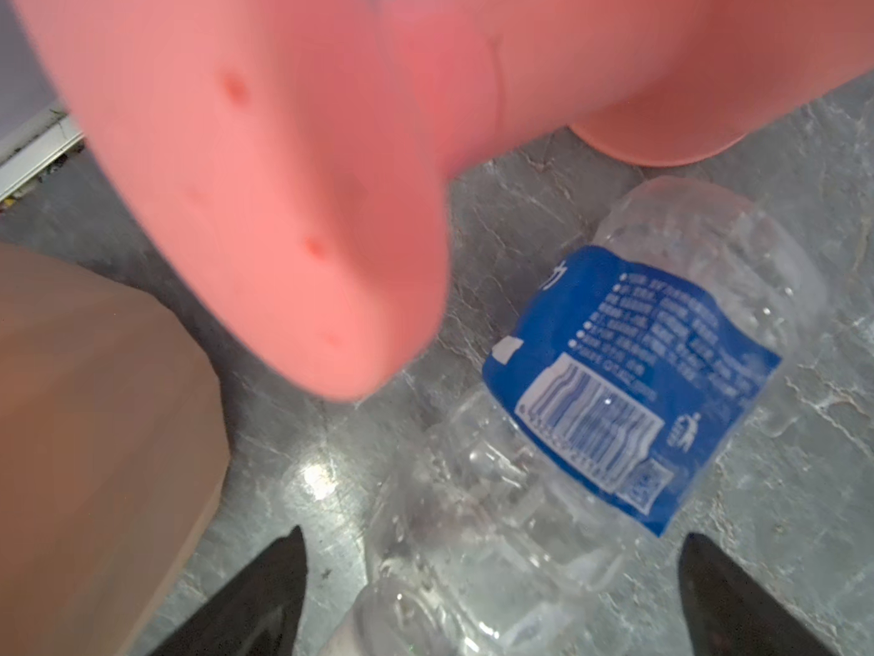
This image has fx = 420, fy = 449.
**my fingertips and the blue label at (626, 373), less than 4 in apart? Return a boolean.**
true

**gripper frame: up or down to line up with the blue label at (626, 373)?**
up

